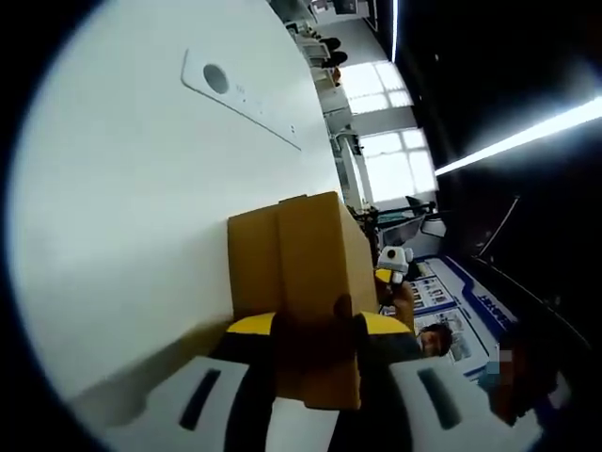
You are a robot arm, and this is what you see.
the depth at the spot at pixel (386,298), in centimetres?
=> around 40.6 centimetres
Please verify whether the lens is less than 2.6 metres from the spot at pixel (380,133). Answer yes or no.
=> no
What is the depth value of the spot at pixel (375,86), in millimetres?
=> around 3775 millimetres
